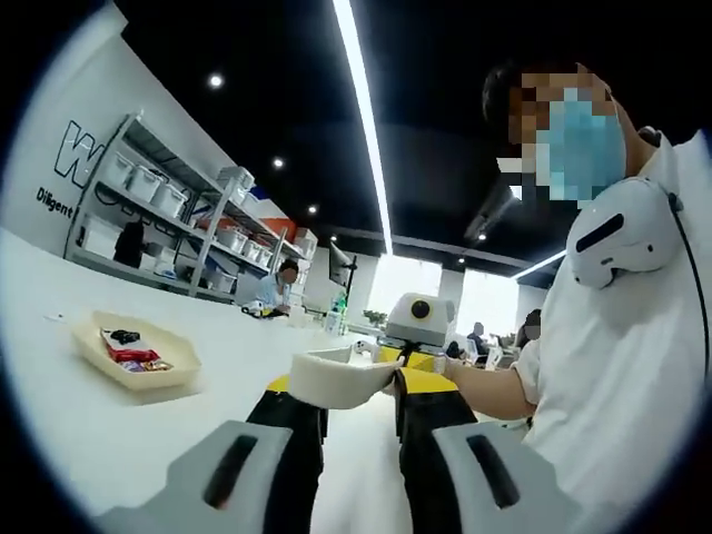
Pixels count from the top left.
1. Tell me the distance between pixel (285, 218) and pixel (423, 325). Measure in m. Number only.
4.79
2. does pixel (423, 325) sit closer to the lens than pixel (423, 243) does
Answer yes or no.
yes
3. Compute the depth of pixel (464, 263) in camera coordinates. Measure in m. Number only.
5.67
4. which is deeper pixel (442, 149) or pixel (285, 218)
pixel (285, 218)
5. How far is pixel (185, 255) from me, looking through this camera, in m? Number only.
2.30
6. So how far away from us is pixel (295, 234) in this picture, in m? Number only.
5.01
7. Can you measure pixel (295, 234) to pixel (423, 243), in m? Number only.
2.86
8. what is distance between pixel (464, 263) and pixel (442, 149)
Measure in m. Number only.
3.83
